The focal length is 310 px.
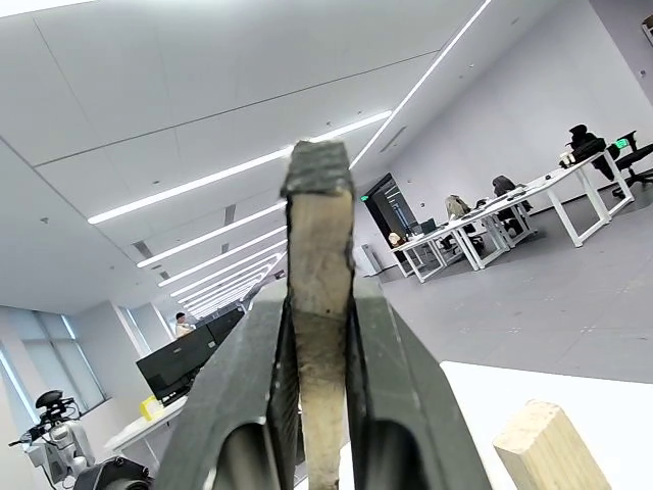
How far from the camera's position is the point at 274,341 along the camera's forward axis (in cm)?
6.6

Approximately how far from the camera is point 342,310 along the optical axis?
75 millimetres

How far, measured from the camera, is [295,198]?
64 millimetres

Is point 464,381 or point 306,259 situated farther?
point 464,381

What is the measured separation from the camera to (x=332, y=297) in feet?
0.240

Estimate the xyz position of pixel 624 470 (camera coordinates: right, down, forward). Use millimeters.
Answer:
(327, 222, 325)

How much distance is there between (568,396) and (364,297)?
1.837 feet

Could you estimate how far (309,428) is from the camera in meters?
0.090

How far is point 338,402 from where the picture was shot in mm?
84

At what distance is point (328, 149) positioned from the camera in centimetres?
7.5

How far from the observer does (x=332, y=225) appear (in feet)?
0.215

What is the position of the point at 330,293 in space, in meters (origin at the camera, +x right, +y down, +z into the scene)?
(0.002, 0.007, 0.073)

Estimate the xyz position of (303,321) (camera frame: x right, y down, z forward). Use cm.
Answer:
(-0.5, 1.4, 7.5)

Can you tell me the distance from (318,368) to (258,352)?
0.024 metres

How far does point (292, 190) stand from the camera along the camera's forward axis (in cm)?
6.4

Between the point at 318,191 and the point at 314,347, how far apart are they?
0.129 ft

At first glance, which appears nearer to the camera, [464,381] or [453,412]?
[453,412]

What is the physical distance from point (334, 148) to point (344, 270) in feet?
0.098

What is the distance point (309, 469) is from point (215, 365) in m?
0.066

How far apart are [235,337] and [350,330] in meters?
0.027
